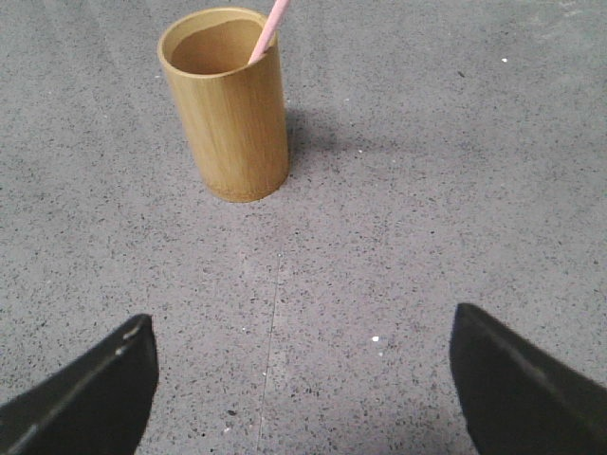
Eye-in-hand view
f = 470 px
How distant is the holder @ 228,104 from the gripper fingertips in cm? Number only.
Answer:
22.8
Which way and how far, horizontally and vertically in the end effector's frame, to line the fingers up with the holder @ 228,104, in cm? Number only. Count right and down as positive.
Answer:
[-5.3, -3.1]
